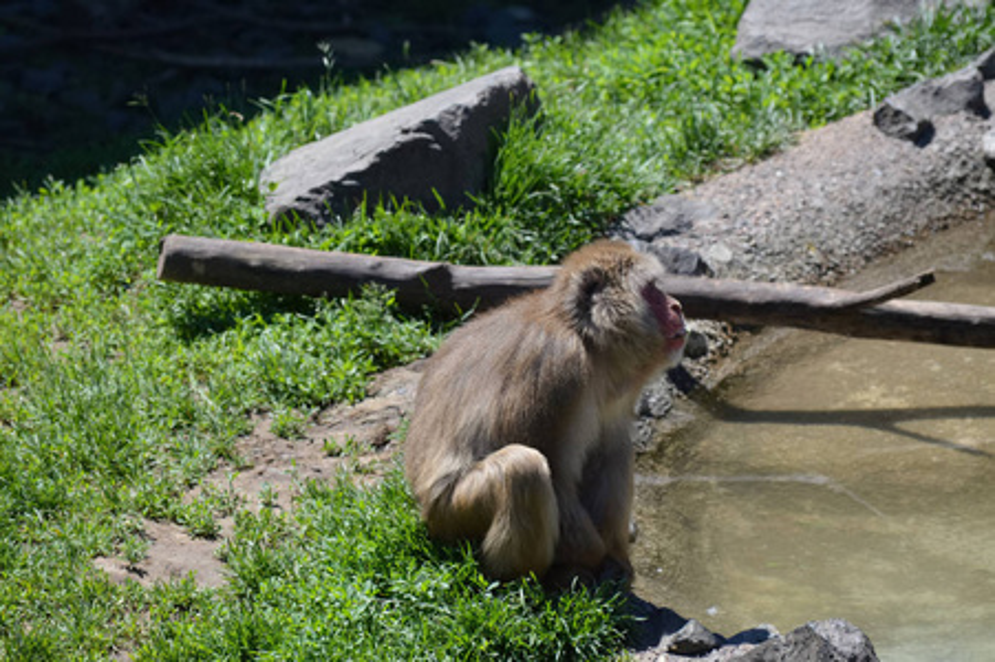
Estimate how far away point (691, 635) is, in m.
9.047
